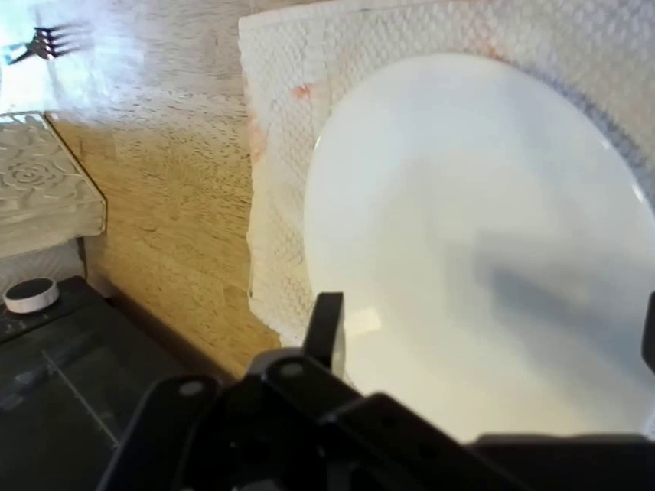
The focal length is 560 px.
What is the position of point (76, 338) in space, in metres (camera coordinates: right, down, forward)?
(-0.208, 0.078, 0.499)

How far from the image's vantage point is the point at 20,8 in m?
0.59

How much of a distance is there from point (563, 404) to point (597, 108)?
0.11 meters

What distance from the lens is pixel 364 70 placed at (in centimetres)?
24.7

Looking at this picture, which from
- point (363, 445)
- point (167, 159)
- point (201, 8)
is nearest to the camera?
point (363, 445)

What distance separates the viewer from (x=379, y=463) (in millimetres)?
83

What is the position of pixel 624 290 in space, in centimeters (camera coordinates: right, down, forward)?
(9.9, 1.5, 17.7)

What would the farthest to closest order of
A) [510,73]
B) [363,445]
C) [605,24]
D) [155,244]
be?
[155,244] > [510,73] > [605,24] > [363,445]

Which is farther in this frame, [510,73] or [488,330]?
[488,330]

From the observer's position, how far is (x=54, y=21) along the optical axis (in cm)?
52.7

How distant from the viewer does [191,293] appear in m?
0.46

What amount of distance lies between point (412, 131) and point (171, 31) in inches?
8.52

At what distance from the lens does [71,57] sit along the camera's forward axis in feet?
1.70

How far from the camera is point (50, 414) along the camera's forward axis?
42.5 cm

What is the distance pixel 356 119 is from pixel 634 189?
12.7 cm

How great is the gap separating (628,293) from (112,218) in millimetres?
477

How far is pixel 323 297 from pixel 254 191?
19.5cm

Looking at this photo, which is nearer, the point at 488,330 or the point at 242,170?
the point at 488,330

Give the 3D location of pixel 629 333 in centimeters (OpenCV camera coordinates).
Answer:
(10.1, 3.0, 17.8)

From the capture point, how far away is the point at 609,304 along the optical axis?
18.1cm

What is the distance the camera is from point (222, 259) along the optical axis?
0.40 m

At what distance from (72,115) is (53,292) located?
0.17 m

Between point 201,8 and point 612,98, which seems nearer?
point 612,98
